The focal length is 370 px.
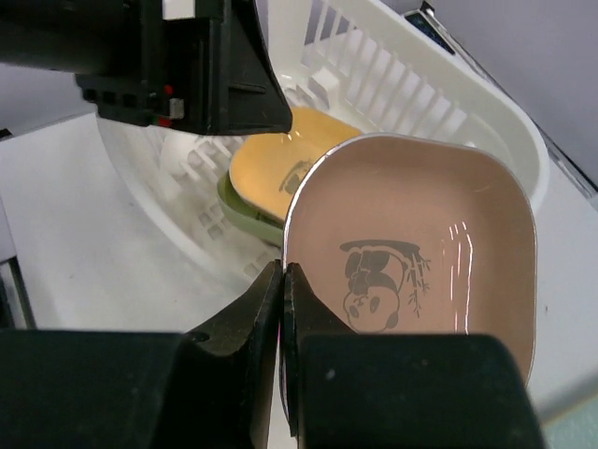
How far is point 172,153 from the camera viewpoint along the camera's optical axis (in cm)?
47.6

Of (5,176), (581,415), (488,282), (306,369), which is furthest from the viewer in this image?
(5,176)

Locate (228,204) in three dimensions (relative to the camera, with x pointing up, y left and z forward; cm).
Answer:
(2.7, 7.3, 38.0)

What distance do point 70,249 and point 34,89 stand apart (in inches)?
9.05

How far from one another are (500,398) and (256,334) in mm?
55

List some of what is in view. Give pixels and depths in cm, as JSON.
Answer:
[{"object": "pinkish-brown plate", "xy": [420, 263], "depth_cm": 18.8}]

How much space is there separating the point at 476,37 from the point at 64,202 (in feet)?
2.233

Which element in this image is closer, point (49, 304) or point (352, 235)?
point (352, 235)

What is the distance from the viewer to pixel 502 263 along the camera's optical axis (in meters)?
0.192

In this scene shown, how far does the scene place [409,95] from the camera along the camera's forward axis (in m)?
0.433

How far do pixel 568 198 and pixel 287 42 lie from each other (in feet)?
1.484

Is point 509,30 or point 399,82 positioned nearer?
point 399,82

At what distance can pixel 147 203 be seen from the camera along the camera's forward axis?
0.918 ft

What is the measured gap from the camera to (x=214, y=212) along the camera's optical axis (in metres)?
0.451

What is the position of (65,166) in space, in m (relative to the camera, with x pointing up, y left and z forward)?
(0.080, 0.296, 0.460)

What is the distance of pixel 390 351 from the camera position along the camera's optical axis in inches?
1.32

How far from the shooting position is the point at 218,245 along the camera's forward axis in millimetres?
438

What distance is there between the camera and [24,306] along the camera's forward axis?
0.393 m
